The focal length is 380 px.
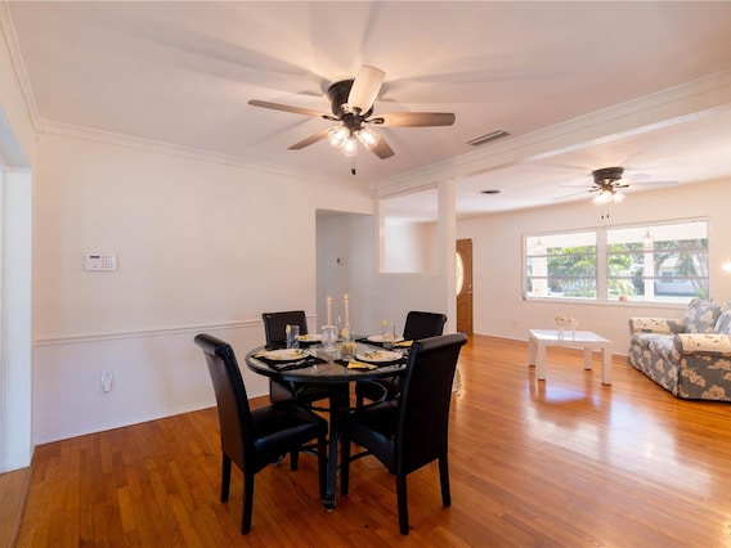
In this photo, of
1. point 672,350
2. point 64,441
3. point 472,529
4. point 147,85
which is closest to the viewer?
point 472,529

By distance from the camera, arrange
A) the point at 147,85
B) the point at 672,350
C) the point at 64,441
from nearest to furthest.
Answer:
the point at 147,85
the point at 64,441
the point at 672,350

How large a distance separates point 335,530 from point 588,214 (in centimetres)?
620

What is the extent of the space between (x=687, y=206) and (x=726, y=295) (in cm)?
128

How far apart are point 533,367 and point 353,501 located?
364cm

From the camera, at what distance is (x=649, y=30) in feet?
6.44

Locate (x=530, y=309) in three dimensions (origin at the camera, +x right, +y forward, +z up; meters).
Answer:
(3.05, 6.98, -0.65)

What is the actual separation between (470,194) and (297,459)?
437 centimetres

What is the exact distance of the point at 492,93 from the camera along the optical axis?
259 centimetres

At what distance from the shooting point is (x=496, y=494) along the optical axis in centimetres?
224

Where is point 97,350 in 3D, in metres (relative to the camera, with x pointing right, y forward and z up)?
(-2.25, 3.22, -0.64)

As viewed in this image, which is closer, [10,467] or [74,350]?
[10,467]

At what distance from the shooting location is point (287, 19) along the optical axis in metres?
1.88

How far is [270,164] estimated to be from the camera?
4.11m

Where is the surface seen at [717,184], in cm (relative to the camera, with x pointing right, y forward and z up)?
(466, 499, 119)

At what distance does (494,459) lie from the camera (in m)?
2.63

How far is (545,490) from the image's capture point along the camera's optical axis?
2266 millimetres

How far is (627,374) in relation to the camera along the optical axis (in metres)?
4.67

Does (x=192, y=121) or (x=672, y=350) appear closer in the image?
(x=192, y=121)

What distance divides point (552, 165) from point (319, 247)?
11.6 ft

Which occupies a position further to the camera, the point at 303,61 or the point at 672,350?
the point at 672,350

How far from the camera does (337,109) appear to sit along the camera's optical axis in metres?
2.47

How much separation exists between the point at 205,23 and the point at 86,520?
2.68 metres
